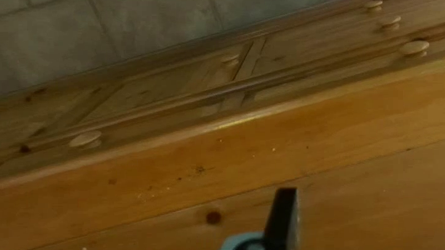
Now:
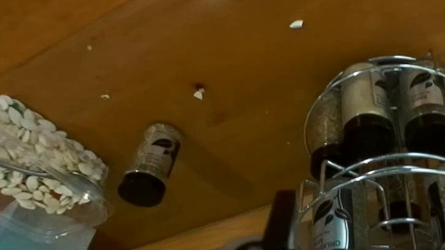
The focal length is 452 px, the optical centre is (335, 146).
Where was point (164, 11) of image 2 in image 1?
[161, 231]
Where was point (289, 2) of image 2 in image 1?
hidden
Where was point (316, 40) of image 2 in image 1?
out of view
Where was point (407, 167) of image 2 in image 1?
out of view
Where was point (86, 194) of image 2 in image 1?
out of view
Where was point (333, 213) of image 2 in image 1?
out of view
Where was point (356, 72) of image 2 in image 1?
out of view
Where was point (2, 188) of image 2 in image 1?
out of view
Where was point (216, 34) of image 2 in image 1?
out of view
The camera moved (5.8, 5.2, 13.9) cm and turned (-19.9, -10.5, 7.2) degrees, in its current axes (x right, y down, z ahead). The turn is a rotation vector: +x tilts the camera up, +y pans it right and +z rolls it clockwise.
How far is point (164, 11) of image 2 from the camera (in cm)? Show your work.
In image 1: (161, 231)
Lens distortion: small
Corrected for the turn = (161, 231) rotated by (19.9, 10.5, -7.2) degrees = (254, 87)
Parallax in x = 254 − 164 = 90 px
Pixels from centre = 254 − 335 = -81 px
Depth = (focal length × move right − pixels from centre × move ahead) ÷ parallax = (452 × 5.8 − (-81) × 13.9) ÷ 90 = (2621.6 − (-1125.9)) ÷ 90 = 3747.5 ÷ 90 = 41.6 cm
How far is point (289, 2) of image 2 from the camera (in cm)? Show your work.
In image 1: hidden, so can't triangulate
Depth ≈ 40.8 cm
